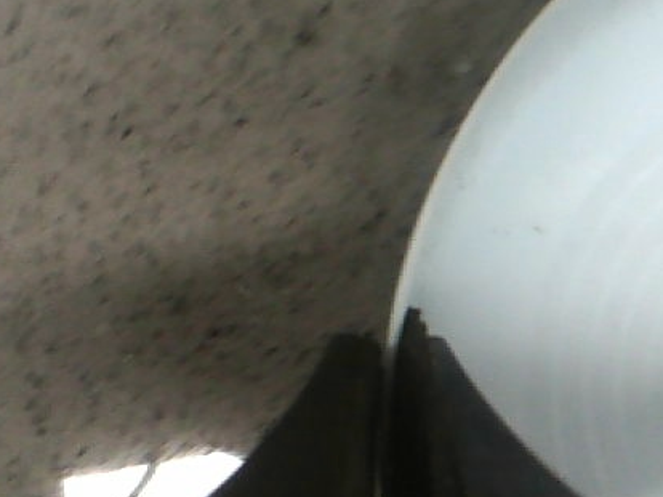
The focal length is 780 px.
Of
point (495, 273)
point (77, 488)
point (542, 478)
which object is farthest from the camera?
point (77, 488)

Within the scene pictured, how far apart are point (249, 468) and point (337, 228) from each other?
3.89 inches

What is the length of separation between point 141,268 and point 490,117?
3.26 inches

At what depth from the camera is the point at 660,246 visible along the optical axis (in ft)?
0.53

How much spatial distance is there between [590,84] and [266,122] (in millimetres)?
71

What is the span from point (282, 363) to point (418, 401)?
0.08 m

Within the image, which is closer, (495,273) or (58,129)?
(495,273)

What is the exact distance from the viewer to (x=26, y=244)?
6.97 inches

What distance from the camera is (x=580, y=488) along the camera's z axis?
6.39 inches

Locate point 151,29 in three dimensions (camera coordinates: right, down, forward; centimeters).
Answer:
(-4.0, -4.9, 17.8)

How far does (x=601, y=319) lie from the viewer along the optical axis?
16.0cm

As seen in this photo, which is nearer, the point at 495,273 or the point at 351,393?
the point at 351,393

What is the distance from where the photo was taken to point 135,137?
0.18 metres

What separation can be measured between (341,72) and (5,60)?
73 millimetres

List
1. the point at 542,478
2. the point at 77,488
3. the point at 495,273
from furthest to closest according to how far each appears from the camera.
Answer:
1. the point at 77,488
2. the point at 495,273
3. the point at 542,478

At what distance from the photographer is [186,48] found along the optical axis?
6.99 inches

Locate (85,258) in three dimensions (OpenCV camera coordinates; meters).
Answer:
(-0.053, 0.002, 0.177)

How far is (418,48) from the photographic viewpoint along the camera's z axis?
0.18m

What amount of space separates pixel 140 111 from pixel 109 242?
30 millimetres

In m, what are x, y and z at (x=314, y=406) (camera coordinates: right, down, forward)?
(-0.002, 0.019, 0.097)

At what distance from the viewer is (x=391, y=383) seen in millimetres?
118

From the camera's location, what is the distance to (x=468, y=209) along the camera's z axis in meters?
0.15
